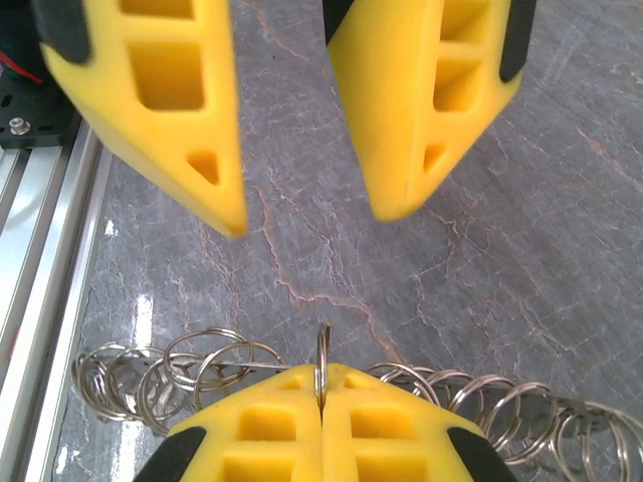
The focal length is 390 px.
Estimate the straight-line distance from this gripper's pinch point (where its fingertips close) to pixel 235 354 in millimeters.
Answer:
138

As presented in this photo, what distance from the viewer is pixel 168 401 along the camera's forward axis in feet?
0.653

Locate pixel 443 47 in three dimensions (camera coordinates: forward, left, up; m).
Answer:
(0.076, -0.023, 0.037)

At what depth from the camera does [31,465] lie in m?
0.189

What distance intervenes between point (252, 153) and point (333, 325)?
0.153m

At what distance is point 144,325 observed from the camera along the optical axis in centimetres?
22.8

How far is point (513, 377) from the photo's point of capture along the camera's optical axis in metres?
0.222

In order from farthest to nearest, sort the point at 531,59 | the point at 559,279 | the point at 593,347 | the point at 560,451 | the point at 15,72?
the point at 531,59, the point at 15,72, the point at 559,279, the point at 593,347, the point at 560,451

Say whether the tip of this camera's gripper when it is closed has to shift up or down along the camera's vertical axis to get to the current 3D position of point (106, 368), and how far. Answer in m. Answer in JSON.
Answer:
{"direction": "down", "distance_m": 0.026}

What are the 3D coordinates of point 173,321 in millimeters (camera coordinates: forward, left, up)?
(230, 90, -50)

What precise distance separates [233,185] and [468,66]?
53mm

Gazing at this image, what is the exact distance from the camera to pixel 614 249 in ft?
0.895

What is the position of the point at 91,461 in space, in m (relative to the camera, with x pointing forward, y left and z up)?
(0.190, 0.114, -0.109)

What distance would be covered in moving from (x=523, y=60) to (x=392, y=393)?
7.4 centimetres

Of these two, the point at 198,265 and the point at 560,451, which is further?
the point at 198,265

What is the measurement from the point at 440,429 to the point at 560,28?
0.517 metres

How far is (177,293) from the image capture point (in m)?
0.240

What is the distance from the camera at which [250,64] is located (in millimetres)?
371

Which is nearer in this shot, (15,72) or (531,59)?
(15,72)

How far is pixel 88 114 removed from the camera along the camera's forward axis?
0.061m

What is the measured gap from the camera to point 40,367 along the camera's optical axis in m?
0.215

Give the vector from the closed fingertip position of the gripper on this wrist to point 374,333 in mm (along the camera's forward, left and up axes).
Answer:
(139, -28, -22)

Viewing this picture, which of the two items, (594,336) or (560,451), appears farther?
(594,336)

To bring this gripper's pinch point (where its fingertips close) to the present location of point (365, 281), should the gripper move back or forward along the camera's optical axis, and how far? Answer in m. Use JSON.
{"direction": "forward", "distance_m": 0.157}

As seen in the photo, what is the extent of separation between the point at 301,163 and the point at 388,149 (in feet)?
0.726

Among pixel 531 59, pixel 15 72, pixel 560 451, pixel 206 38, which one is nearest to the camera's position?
pixel 206 38

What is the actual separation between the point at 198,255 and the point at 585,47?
44.8 cm
